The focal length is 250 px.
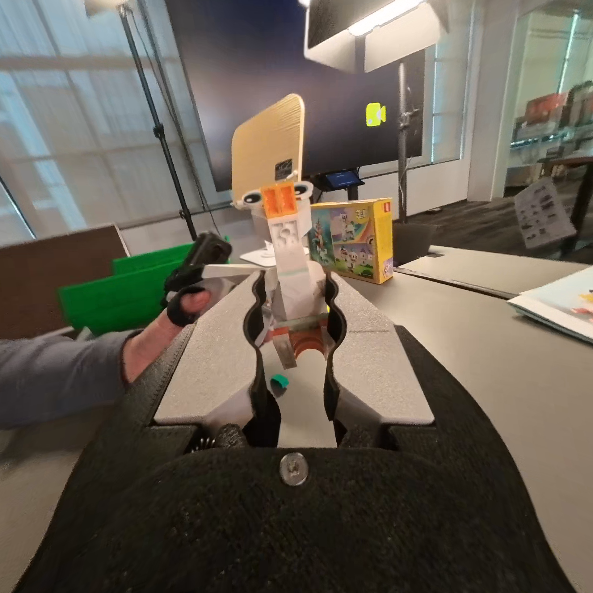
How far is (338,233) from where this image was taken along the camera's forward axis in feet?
1.563

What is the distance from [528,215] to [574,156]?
39.3 centimetres

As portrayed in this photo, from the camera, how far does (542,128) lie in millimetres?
3986

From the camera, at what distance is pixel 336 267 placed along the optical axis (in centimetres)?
51.9

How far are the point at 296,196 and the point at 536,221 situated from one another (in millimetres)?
2465

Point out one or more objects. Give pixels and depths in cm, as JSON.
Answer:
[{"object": "small teal brick", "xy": [279, 382], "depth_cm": 25.9}, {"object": "yellow toy box", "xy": [352, 237], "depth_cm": 45.2}, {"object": "grey table", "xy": [465, 368], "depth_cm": 23.9}, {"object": "open booklet", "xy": [561, 308], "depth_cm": 27.2}]

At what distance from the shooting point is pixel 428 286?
1.337 feet

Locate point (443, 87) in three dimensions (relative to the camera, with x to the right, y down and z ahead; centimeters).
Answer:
(223.7, -317.4, 377.4)

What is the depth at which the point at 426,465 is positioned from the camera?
0.168 ft

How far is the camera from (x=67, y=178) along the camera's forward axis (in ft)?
7.517

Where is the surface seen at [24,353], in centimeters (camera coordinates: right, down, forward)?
(-27.9, 5.9, 25.6)

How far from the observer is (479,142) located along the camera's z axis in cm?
418.1

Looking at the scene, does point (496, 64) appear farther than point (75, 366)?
Yes

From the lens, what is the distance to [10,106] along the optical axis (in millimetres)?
2024

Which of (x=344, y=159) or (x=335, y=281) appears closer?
(x=335, y=281)

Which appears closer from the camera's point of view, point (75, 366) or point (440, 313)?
point (75, 366)

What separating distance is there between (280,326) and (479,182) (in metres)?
5.697

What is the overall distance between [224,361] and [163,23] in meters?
3.494
